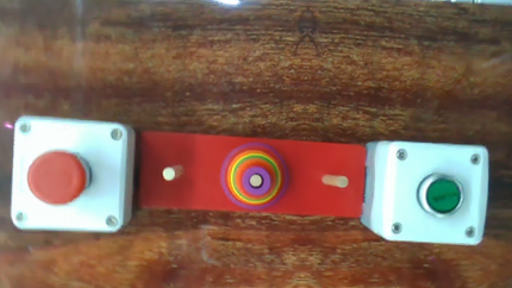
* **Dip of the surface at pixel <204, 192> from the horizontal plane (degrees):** 3°
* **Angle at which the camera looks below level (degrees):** 88°
